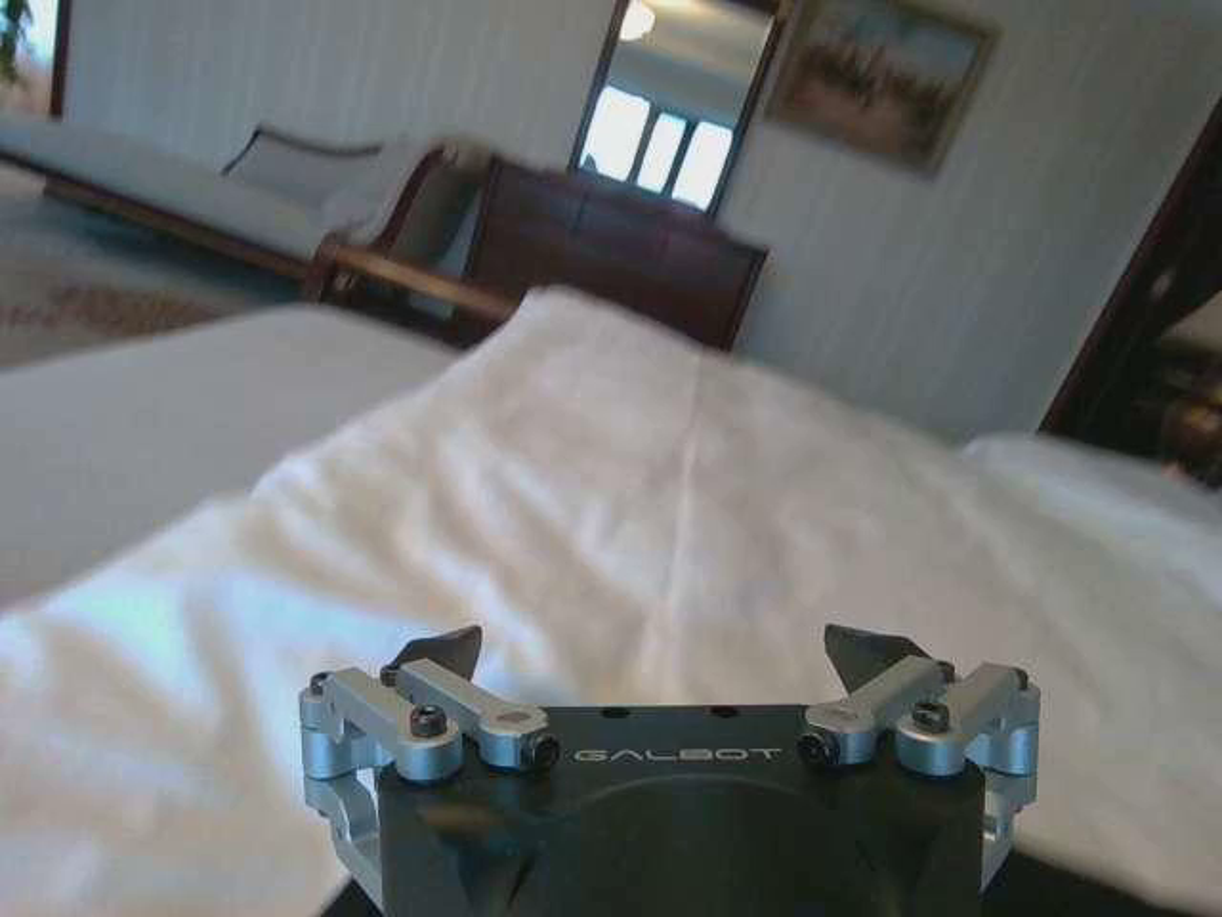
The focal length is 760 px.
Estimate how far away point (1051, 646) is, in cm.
65.9
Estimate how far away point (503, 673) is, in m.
0.358
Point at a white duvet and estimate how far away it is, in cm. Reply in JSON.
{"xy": [652, 514], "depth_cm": 60.1}
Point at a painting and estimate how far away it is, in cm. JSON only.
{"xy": [881, 75], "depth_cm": 317.0}
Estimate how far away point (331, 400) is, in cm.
111.7
